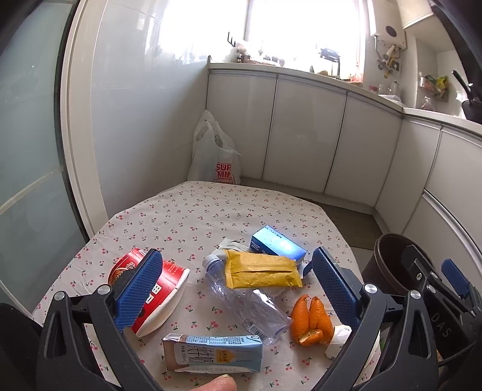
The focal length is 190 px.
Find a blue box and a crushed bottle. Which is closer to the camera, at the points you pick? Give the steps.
Blue box: pixel (277, 244), depth ≈ 35.4 cm
Crushed bottle: pixel (250, 303), depth ≈ 23.7 cm
Comparison: 23.7 < 35.4
Answer: crushed bottle
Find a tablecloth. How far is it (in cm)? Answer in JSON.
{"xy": [186, 210], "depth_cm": 49.4}
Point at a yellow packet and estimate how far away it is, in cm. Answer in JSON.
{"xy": [262, 271], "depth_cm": 27.4}
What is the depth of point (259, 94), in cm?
93.3
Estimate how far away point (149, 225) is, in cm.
42.5
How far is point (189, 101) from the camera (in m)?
0.849
